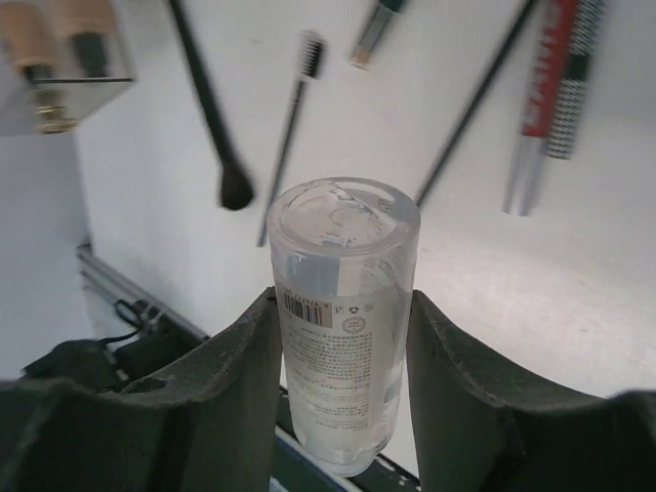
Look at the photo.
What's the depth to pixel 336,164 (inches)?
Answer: About 12.0 in.
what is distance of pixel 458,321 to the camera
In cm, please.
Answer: About 26.6 cm.
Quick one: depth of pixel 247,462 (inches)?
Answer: About 3.6 in.
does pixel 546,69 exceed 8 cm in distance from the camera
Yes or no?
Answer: Yes.
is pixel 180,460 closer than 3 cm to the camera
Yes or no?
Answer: No.
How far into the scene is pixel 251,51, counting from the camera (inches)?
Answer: About 13.3 in.
